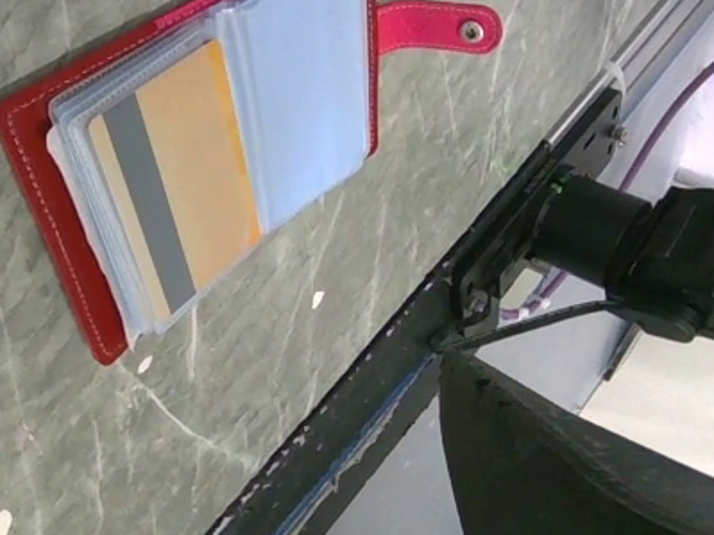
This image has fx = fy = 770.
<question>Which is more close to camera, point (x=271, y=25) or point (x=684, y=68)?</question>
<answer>Point (x=271, y=25)</answer>
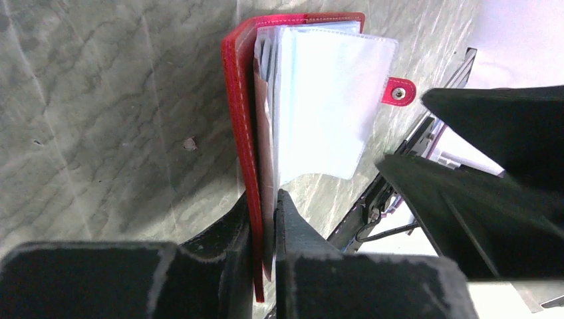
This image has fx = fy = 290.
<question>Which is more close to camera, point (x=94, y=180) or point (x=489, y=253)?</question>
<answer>Point (x=94, y=180)</answer>
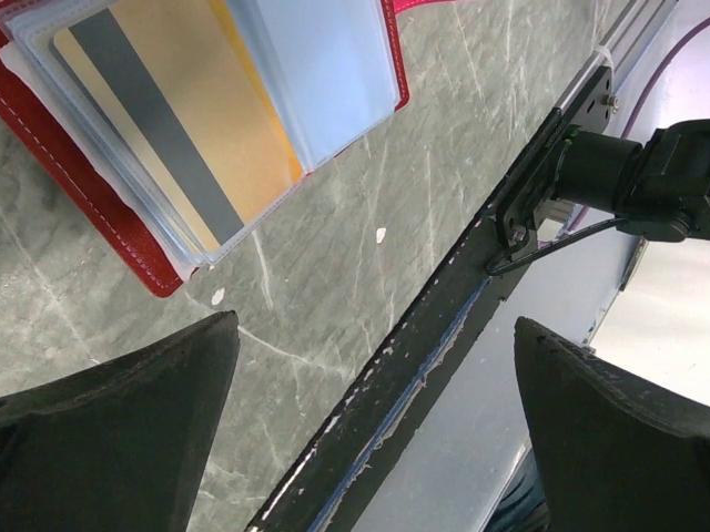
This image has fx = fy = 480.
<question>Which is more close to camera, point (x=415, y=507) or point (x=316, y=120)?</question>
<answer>Point (x=316, y=120)</answer>
